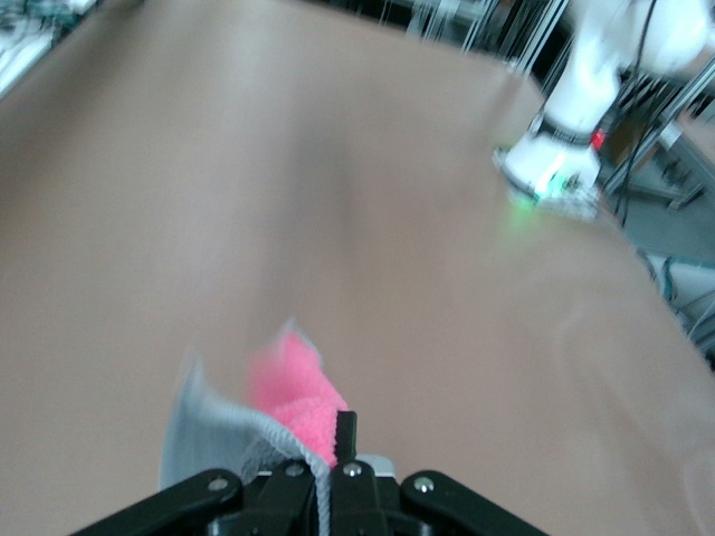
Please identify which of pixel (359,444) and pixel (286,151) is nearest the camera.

pixel (359,444)

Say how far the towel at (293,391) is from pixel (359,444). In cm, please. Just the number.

34.1

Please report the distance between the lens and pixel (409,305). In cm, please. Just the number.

64.1

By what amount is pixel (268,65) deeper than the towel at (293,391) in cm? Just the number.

84.7

